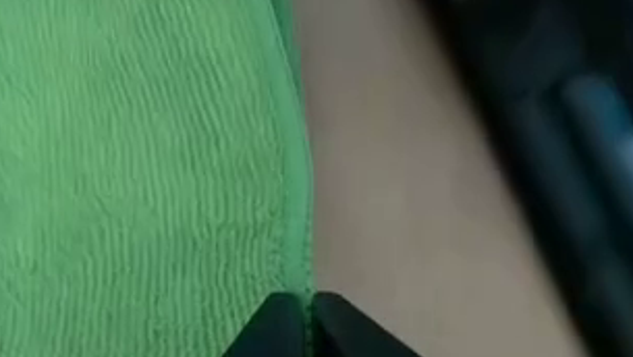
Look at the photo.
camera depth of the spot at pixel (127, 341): 13.5 cm
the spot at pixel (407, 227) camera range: 15.2 cm
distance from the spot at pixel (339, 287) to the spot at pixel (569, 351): 5.0 cm
